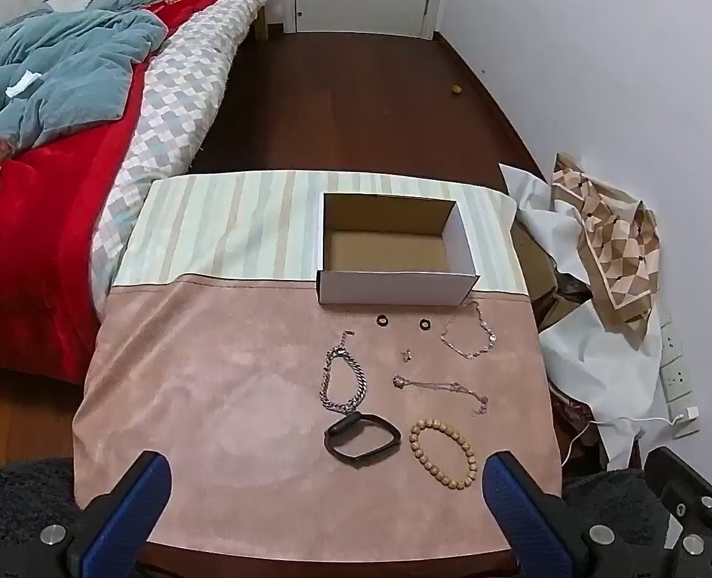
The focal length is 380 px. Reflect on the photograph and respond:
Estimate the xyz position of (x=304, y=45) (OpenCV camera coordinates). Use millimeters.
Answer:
(-259, -1440, 1875)

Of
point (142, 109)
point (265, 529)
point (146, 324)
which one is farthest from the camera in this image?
point (142, 109)

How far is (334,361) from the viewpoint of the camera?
16.51 inches

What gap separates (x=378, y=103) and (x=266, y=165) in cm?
63.9

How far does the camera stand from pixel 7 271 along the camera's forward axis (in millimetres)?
391

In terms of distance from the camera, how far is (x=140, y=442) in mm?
340

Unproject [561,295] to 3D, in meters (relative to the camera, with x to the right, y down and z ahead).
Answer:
(0.508, 0.000, 0.839)

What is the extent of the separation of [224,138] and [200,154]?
0.410 feet

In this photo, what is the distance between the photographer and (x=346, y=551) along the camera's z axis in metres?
0.31

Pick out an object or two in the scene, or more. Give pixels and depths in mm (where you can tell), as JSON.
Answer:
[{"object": "wooden bead bracelet", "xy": [443, 453]}, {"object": "thin chain", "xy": [450, 387]}, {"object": "open white box", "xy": [398, 289], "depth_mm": 436}, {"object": "silver chain bracelet", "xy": [343, 378]}, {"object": "tiny earring", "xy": [407, 354], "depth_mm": 430}, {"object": "black band", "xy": [361, 439]}]

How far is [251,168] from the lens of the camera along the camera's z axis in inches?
48.17

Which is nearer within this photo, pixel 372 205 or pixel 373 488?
pixel 373 488

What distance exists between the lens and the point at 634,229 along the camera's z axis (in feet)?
2.60

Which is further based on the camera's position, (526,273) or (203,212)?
(526,273)

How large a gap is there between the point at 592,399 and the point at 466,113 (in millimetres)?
1367

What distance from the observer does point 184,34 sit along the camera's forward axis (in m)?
0.86

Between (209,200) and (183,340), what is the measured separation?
233 mm

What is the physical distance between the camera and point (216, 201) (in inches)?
21.06
